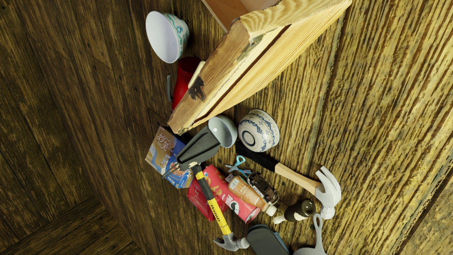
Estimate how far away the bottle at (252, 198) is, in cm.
102.7
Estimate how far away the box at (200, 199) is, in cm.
123.3
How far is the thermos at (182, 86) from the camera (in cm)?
98.4
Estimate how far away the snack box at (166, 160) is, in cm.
121.5
